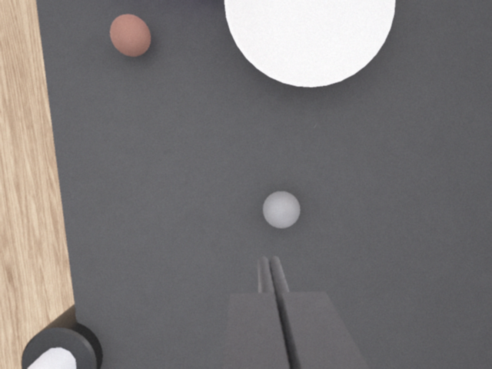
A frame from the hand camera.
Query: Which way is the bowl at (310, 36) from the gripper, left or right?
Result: right
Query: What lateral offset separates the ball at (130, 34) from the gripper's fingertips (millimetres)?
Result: left 134 mm
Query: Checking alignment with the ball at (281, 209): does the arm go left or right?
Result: right
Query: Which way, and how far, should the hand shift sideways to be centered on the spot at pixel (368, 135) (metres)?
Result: right 0.139 m
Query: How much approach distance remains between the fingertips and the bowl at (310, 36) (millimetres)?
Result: 242 mm
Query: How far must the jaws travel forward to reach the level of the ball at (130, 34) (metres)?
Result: 0.204 m
